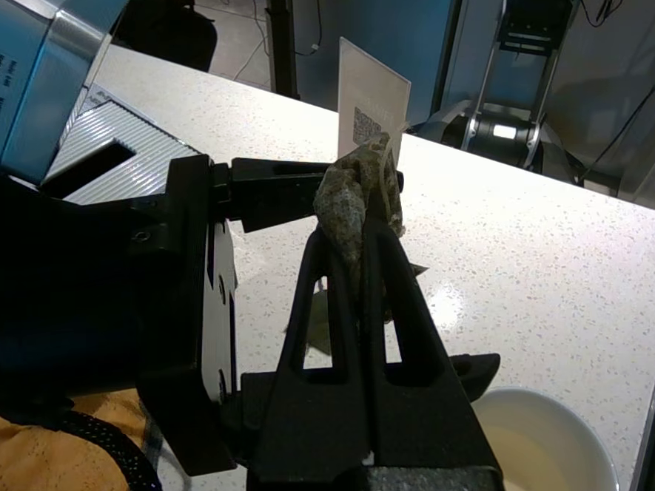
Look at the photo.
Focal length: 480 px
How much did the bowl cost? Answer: The photo doesn't show the bowl's price, so I can't tell.
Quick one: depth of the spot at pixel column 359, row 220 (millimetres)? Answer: The spot at pixel column 359, row 220 sits about 117mm away.
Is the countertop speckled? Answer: Yes, it is.
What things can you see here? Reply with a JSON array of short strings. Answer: ["black gripper", "crumpled greenish-brown item", "speckled white countertop", "white bowl", "card with a square printed code", "ridged metal tray", "blue and silver appliance", "orange cloth", "cables"]
